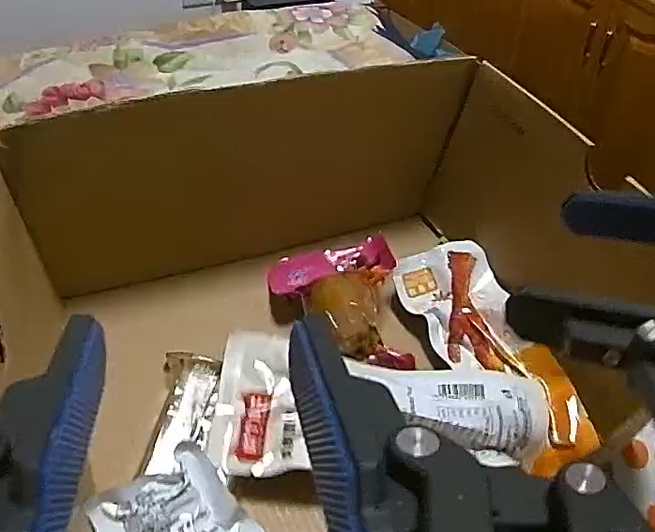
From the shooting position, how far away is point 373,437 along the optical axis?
0.086 metres

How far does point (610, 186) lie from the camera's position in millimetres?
1472

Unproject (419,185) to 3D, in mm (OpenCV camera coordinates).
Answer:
(66, -55, 402)

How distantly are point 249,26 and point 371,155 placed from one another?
103.4 cm

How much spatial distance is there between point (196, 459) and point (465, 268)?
0.679 ft

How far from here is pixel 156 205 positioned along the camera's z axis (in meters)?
0.309

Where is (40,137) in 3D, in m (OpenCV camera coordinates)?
(-0.139, -0.061, 0.251)

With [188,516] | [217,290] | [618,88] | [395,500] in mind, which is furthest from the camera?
[618,88]

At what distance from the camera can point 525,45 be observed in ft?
5.167

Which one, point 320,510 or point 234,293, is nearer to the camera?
point 320,510

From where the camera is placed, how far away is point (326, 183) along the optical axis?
1.179 ft

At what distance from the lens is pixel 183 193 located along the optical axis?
313 millimetres

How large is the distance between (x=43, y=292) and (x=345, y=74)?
0.205 m

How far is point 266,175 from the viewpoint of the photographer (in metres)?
0.333

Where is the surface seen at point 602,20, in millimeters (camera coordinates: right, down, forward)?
(758, -595, 1297)

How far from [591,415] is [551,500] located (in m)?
0.271

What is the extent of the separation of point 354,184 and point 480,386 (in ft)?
0.508

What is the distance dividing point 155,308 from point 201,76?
883 mm

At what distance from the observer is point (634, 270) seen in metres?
0.278

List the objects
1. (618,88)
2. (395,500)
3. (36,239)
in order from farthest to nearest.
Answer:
(618,88) → (36,239) → (395,500)

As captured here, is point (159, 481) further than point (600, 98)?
No

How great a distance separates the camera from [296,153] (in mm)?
333

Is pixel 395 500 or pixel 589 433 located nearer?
pixel 395 500
